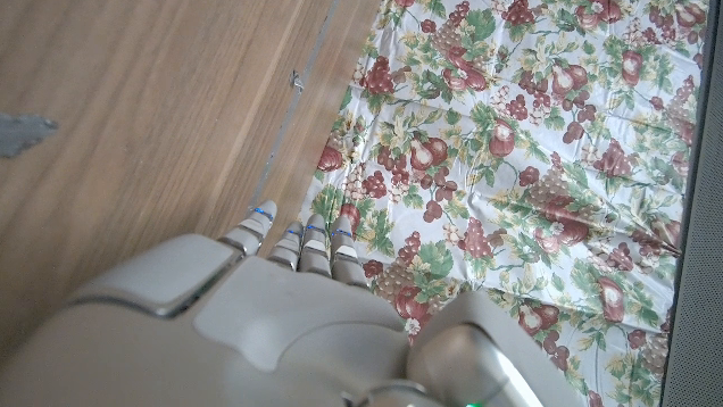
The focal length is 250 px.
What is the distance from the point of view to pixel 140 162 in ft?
0.416

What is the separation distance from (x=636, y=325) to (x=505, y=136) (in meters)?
0.453

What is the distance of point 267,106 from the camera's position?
237 millimetres

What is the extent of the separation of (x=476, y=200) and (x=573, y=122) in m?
0.296

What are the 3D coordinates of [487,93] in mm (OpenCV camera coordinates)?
(296, -239, 608)

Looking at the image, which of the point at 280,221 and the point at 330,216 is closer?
the point at 280,221

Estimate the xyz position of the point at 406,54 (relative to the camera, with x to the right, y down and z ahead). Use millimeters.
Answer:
(101, -313, 582)

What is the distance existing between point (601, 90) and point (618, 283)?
418 millimetres

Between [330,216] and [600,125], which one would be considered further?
[600,125]

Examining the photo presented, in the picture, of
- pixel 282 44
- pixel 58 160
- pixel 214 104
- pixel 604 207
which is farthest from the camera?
pixel 604 207

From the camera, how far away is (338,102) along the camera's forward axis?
521 mm

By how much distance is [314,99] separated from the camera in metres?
0.365

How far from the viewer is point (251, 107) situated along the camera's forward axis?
211 mm

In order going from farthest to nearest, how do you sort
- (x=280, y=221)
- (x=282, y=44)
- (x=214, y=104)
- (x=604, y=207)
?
(x=604, y=207), (x=280, y=221), (x=282, y=44), (x=214, y=104)

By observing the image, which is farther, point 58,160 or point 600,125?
point 600,125

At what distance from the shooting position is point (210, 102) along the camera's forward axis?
162 mm

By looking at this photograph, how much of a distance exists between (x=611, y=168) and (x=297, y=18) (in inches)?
29.05

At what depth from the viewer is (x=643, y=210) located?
23.17 inches

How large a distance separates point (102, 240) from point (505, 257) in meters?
0.613

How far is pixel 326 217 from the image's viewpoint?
0.511m

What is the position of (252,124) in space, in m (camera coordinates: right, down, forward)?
(-0.096, -0.064, 0.222)

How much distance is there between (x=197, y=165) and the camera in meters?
0.169

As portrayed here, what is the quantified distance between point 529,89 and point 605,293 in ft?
1.484
